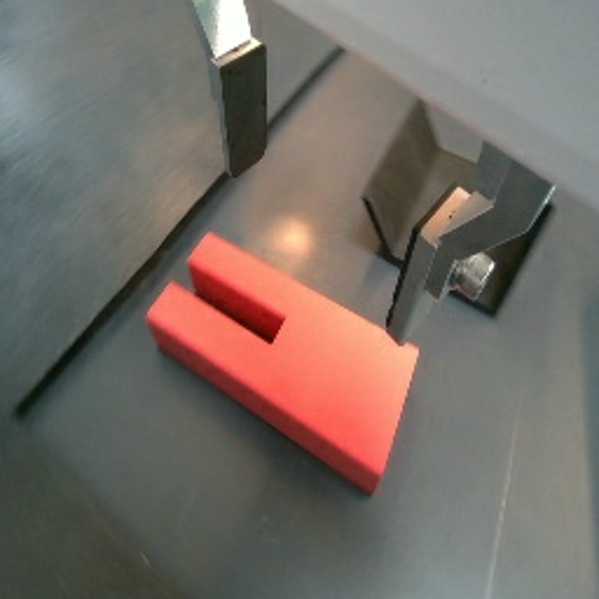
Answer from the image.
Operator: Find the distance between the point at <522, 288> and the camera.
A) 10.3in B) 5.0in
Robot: A
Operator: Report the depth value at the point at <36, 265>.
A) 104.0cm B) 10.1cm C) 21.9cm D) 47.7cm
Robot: C
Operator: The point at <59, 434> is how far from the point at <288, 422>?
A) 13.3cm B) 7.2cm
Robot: A
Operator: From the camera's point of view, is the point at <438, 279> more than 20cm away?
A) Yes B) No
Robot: B
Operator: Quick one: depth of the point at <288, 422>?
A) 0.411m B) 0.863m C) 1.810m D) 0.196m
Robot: D
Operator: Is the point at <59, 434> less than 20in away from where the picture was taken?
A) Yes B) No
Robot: A
